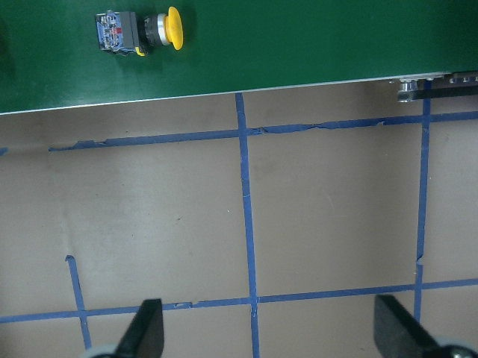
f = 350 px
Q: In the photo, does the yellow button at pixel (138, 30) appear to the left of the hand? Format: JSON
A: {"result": true}
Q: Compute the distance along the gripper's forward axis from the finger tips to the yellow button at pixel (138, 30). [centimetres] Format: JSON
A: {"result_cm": 19.8}
